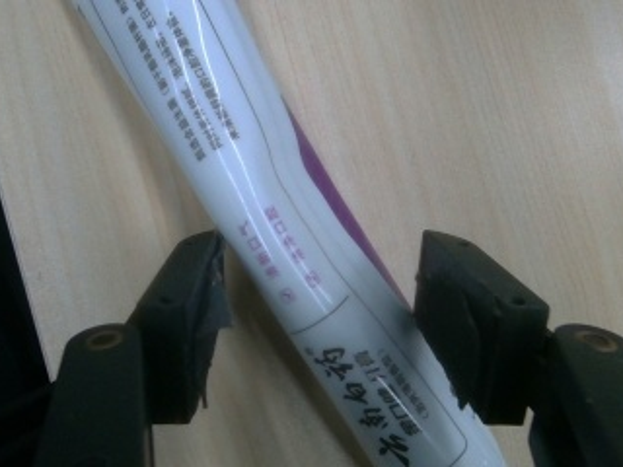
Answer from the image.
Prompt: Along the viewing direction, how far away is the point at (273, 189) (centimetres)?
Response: About 9.2 centimetres

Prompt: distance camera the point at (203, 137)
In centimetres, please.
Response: About 8.8 centimetres

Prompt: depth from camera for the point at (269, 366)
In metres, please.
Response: About 0.120 metres

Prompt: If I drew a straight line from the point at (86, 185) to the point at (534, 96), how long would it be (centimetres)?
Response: About 14.2 centimetres

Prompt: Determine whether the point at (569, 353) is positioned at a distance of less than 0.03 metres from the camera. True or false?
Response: False

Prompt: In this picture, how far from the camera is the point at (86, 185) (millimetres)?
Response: About 108 millimetres

